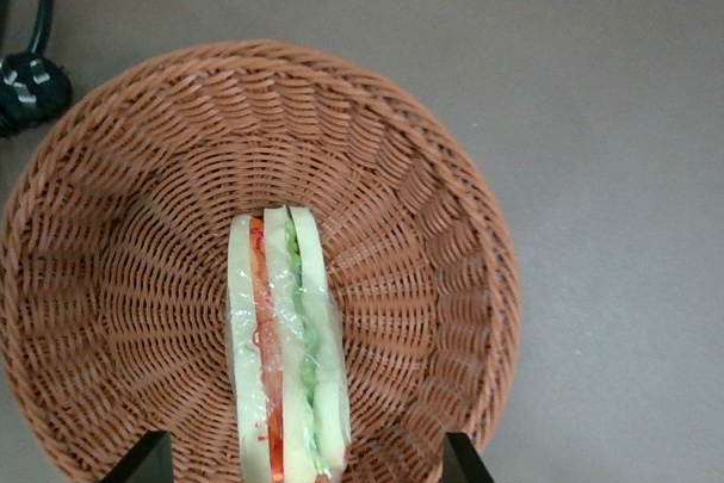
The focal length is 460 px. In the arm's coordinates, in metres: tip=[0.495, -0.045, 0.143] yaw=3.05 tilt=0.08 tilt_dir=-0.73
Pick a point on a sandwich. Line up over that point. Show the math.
Sandwich: at (285, 336)
Spot straight below the gripper: (321, 406)
Gap right in the picture ~ -0.017 m
Gap up in the picture ~ 0.027 m
Picture right, in the arm's axes = (cos(yaw), sin(yaw)) = (cos(3.05), sin(3.05)) = (-0.996, 0.091)
Picture up, in the arm's axes = (-sin(yaw), cos(yaw)) = (-0.091, -0.996)
Move = gap right * picture right + gap up * picture up = -0.017 * (-0.996, 0.091) + 0.027 * (-0.091, -0.996) = (0.014, -0.028) m
New position = tip + move = (0.495, -0.045) + (0.014, -0.028) = (0.509, -0.073) m
Distance to move = sqrt(0.014**2 + (-0.028)**2) = 0.031 m
Lined up already (within 0.02 m)? 0.031 >= 0.02, so no
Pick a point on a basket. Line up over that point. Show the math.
Basket: at (208, 134)
Spot straight below the gripper: (321, 406)
Gap right in the picture ~ -0.075 m
Gap up in the picture ~ 0.134 m
Picture right, in the arm's axes = (cos(yaw), sin(yaw)) = (cos(3.05), sin(3.05)) = (-0.996, 0.091)
Picture up, in the arm's axes = (-sin(yaw), cos(yaw)) = (-0.091, -0.996)
Move = gap right * picture right + gap up * picture up = -0.075 * (-0.996, 0.091) + 0.134 * (-0.091, -0.996) = (0.063, -0.140) m
New position = tip + move = (0.495, -0.045) + (0.063, -0.140) = (0.558, -0.185) m
Distance to move = sqrt(0.063**2 + (-0.140)**2) = 0.154 m
Lined up already (within 0.02 m)? 0.154 >= 0.02, so no
